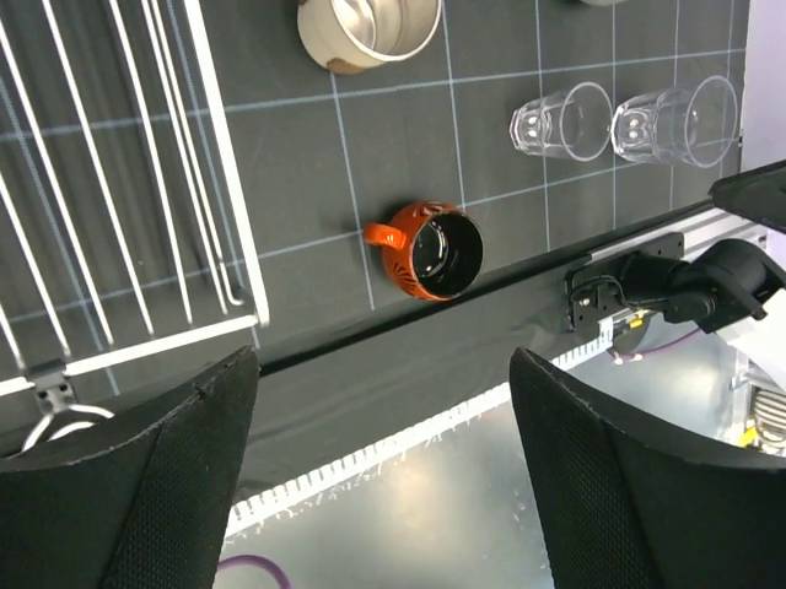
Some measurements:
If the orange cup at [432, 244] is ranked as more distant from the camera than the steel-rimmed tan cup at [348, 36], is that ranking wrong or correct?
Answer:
correct
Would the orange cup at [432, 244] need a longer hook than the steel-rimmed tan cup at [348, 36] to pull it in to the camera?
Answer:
yes
